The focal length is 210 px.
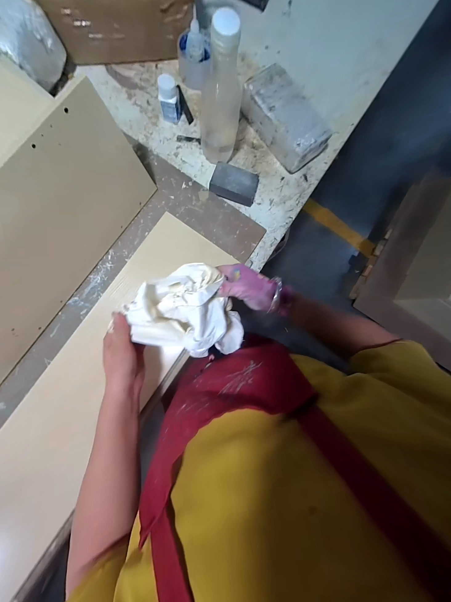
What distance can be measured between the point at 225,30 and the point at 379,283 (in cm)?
146.5

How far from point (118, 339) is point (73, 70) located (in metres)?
0.634

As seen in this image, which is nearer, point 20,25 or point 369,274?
point 20,25

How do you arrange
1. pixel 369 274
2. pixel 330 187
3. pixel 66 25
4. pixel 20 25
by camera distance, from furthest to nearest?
pixel 330 187 → pixel 369 274 → pixel 66 25 → pixel 20 25

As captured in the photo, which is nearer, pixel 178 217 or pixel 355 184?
pixel 178 217

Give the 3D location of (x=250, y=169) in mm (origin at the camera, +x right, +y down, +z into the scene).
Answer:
(62, -323, 513)

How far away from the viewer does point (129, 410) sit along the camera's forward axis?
0.313 meters

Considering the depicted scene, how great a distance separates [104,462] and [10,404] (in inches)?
11.59

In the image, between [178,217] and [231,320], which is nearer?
[231,320]

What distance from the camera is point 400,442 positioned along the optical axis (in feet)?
0.502

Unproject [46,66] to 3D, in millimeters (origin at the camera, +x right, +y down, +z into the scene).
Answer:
(-360, -470, 420)

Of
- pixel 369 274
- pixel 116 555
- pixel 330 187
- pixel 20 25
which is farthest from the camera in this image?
pixel 330 187

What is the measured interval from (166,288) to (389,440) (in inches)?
11.68

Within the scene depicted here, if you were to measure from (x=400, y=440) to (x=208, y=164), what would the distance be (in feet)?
1.896

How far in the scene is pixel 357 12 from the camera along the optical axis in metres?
0.596

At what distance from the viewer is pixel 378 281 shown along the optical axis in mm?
1343

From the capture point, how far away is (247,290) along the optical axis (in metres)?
0.320

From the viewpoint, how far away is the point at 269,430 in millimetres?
202

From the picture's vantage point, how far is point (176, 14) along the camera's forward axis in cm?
45.3

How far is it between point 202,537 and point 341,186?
2.154 meters

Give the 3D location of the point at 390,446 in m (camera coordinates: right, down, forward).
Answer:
(0.121, 0.107, 0.154)

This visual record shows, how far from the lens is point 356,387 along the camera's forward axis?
0.196 meters

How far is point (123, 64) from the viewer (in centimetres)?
51.0
